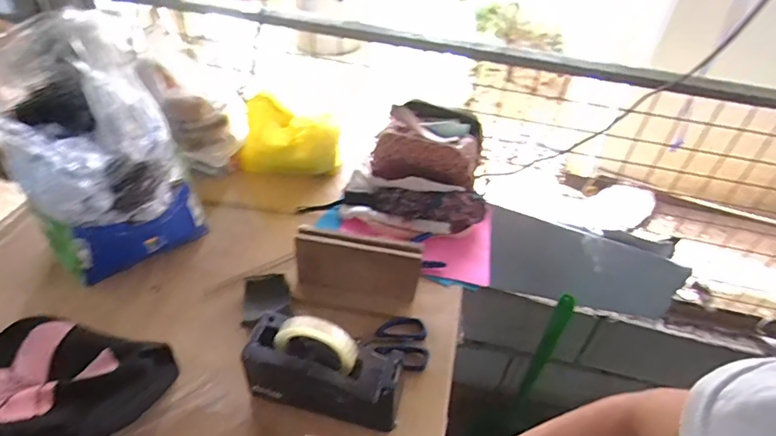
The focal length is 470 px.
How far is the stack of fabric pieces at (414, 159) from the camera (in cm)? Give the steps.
Edges: (341, 205), (486, 205)
Actual span ≈ 27.9 cm
Apparent span = 486 − 341 = 145 px
Depth = focal length × actual span ÷ apparent span = 470 × 27.9 ÷ 145 = 90.4 cm
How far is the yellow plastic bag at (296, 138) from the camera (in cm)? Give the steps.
Edges: (238, 154), (340, 153)
Actual span ≈ 20.0 cm
Apparent span = √((340 − 238)² + (154 − 153)²) = 102 px
Depth = focal length × actual span ÷ apparent span = 470 × 20.0 ÷ 102 = 92.2 cm
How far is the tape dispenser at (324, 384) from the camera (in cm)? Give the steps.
Edges: (242, 348), (399, 398)
Actual span ≈ 20.9 cm
Apparent span = √((399 − 242)² + (398 − 348)²) = 165 px
Depth = focal length × actual span ÷ apparent span = 470 × 20.9 ÷ 165 = 59.5 cm
